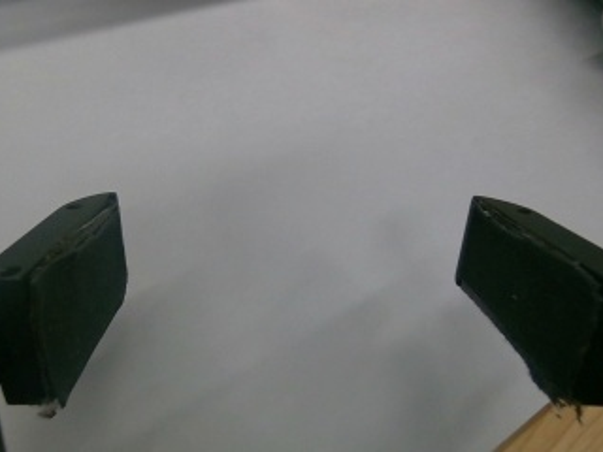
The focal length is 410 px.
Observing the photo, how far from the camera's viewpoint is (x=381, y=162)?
0.16 meters

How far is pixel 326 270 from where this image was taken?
13.1 centimetres

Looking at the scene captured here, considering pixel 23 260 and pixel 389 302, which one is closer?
pixel 23 260

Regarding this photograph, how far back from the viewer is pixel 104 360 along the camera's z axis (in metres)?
0.10

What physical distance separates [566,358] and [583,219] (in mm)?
114

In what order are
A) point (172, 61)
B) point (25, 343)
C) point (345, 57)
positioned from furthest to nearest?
1. point (345, 57)
2. point (172, 61)
3. point (25, 343)

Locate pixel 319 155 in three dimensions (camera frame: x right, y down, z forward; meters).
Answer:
(0.006, -0.027, 0.157)

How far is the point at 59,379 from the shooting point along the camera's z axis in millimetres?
63

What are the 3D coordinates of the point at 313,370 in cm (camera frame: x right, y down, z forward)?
(0.3, 4.0, 11.3)

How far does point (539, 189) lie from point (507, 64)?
8.0 cm

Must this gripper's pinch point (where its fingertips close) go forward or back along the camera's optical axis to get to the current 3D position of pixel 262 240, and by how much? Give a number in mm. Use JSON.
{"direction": "forward", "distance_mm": 19}

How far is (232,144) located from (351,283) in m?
0.07

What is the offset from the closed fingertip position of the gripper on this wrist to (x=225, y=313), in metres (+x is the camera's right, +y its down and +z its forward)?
(-0.022, 0.018, 0.003)

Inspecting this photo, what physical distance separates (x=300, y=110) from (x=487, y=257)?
0.349ft

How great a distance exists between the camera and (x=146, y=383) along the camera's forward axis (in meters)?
0.10

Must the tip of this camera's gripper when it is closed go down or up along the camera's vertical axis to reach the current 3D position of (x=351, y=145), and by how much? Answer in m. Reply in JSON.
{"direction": "up", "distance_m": 0.039}

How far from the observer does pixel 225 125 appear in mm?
158

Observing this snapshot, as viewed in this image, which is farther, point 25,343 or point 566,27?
point 566,27

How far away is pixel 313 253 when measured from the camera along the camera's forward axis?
5.25 inches

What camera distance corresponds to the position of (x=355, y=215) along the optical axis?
0.14 m

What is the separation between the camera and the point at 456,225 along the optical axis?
149 millimetres

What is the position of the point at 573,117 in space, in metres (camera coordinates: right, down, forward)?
(0.122, -0.049, 0.195)

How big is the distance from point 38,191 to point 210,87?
7.9cm

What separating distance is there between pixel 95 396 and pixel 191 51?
0.481 feet

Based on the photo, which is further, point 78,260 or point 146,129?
point 146,129

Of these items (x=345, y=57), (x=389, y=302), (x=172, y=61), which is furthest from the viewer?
(x=345, y=57)

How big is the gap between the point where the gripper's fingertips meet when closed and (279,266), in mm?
17
